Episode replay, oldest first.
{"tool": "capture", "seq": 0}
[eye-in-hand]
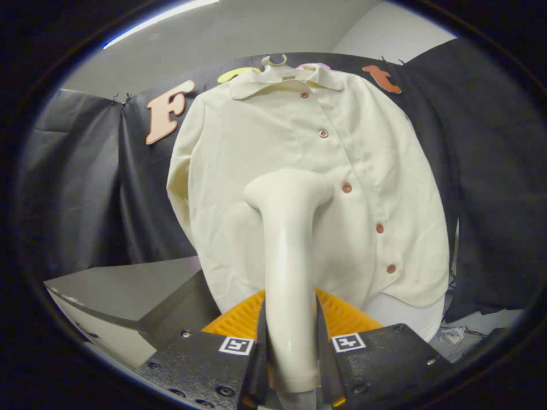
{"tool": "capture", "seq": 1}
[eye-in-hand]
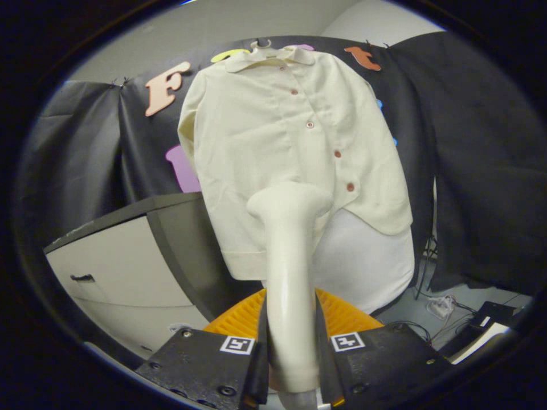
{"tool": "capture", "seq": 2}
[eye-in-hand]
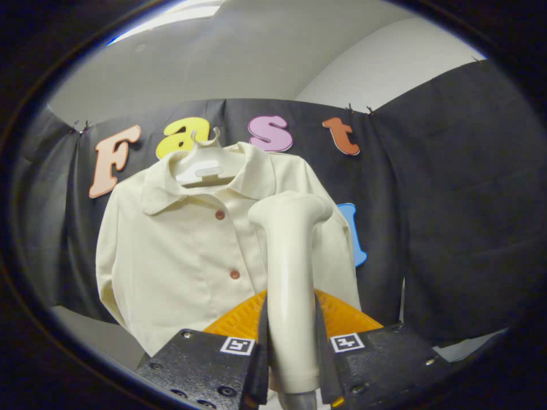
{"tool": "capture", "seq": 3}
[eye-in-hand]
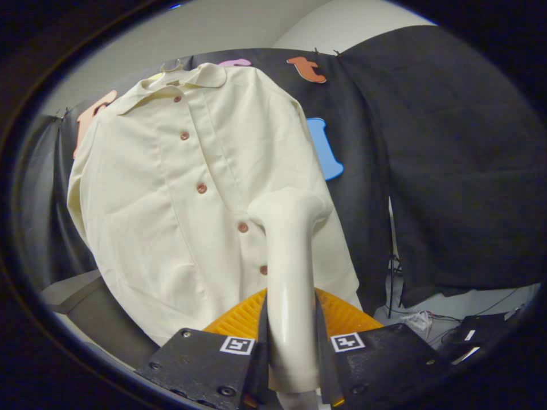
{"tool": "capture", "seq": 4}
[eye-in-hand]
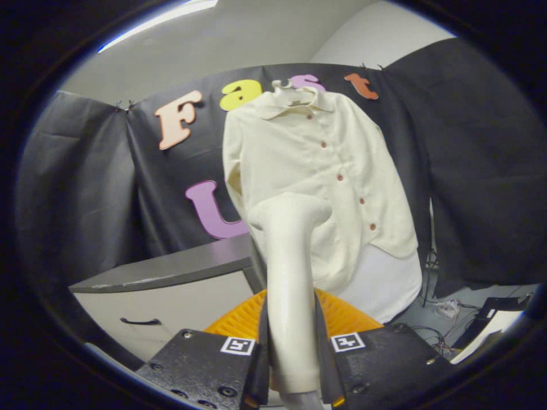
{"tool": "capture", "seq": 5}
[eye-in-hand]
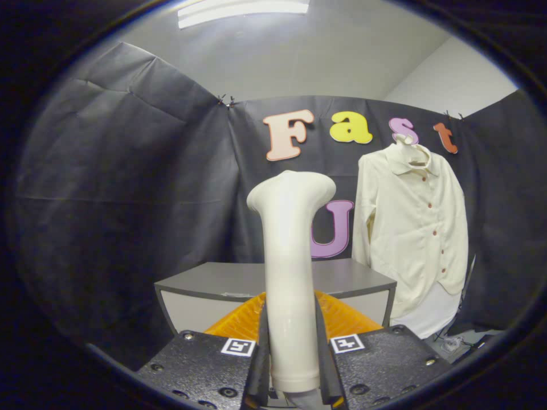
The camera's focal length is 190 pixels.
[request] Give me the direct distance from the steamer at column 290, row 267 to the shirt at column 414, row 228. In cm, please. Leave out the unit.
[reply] 50.1
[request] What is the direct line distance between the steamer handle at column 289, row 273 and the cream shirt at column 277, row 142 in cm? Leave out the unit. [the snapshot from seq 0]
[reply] 21.3
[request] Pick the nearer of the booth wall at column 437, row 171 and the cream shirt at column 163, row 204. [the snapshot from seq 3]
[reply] cream shirt
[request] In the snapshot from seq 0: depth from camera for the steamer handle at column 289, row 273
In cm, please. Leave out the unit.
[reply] 12.0
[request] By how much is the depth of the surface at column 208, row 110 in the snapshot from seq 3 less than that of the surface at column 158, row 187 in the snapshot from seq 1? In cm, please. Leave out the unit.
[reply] 45.5
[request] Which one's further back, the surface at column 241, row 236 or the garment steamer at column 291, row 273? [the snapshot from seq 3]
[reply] surface at column 241, row 236
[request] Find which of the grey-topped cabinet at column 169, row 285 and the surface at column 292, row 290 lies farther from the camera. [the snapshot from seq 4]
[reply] grey-topped cabinet at column 169, row 285
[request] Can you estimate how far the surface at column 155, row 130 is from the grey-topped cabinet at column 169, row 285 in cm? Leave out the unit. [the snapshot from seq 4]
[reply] 88.5
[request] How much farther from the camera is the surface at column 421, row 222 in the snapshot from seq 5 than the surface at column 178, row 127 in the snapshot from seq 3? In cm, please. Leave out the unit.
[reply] 18.5
